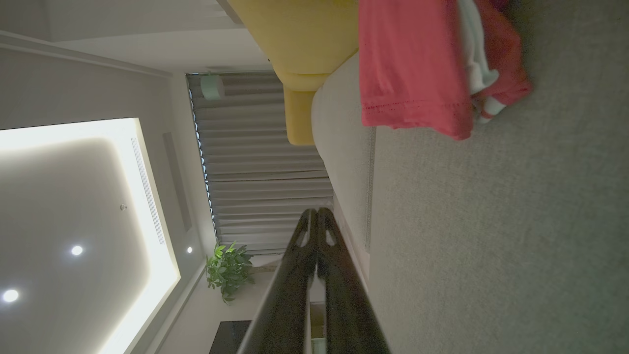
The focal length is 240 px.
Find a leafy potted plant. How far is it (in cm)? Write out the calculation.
Location: (228, 267)
Edge pixels: (226, 249), (232, 300)
Size in the image = sqrt((232 - 226)^2 + (300 - 249)^2) = 51 px
True size ≈ 70.0 cm
Distance from the camera = focal length * true size / size in the image = 240 * 70.0 / 51 = 329.4 cm
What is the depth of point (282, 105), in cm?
345.6
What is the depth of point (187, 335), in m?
2.74
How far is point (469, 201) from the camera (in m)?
0.16
